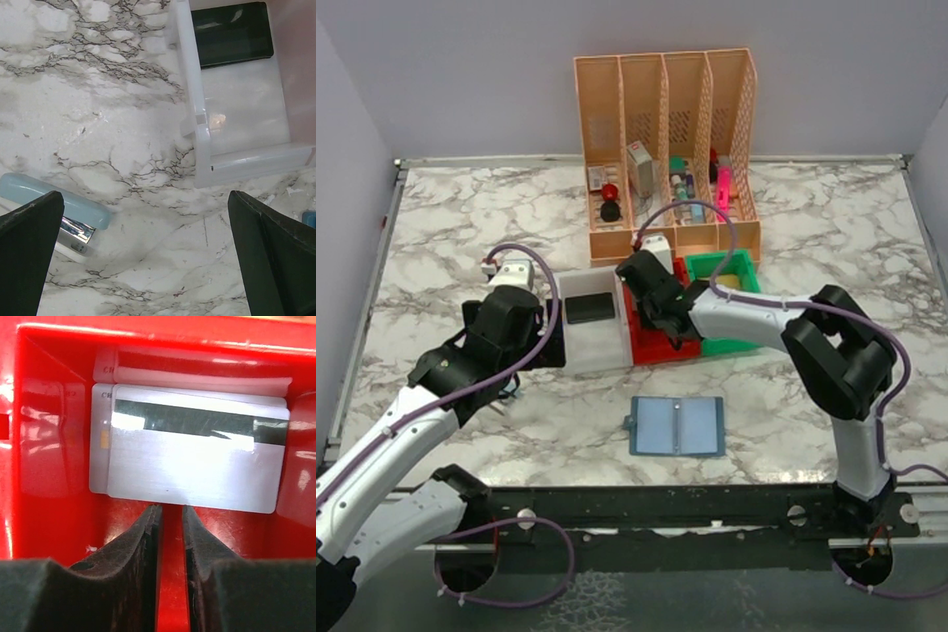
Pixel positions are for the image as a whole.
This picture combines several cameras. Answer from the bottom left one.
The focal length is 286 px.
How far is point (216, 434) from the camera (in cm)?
13.9
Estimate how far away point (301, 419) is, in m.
0.129
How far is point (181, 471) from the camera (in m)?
0.140
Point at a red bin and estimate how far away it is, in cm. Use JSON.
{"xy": [46, 447], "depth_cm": 9.3}
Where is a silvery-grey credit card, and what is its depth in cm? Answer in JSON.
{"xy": [194, 464], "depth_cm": 14.0}
